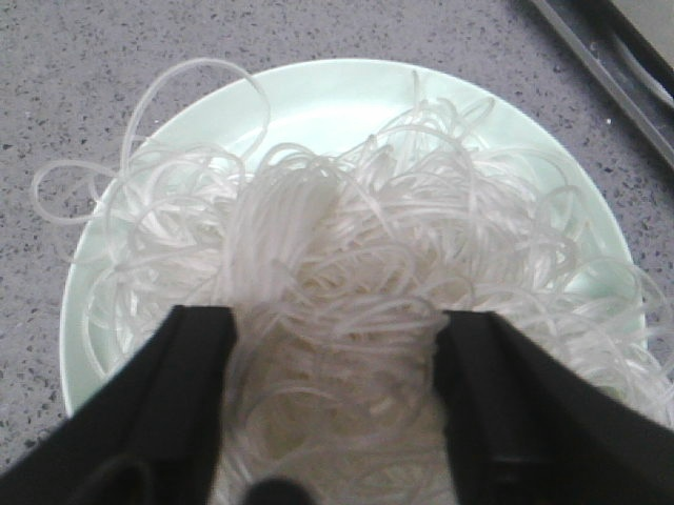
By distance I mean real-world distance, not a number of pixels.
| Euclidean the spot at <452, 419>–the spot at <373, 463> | 2.8 centimeters |
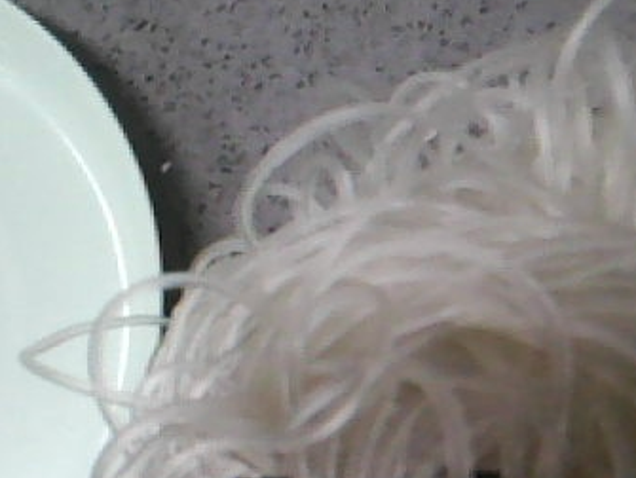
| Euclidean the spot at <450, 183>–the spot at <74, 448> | 10.0 centimeters |
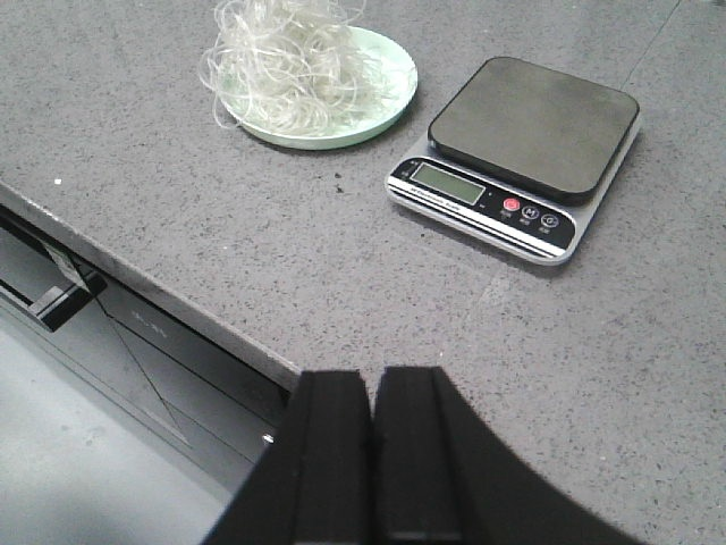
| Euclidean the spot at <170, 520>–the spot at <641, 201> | 100.3 centimeters |
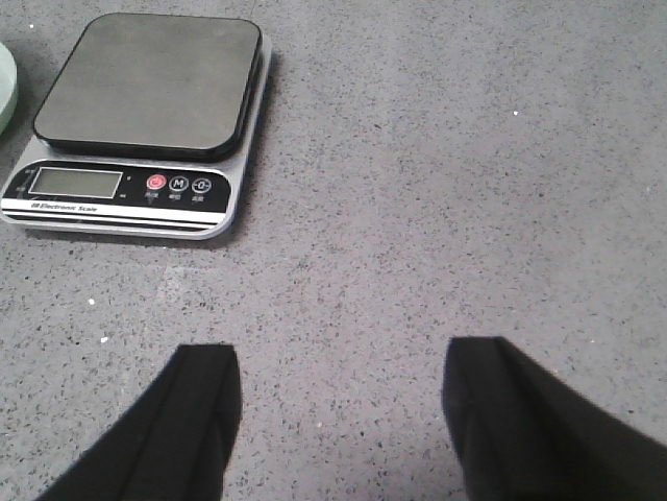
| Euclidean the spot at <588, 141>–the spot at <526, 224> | 9.8 centimeters |
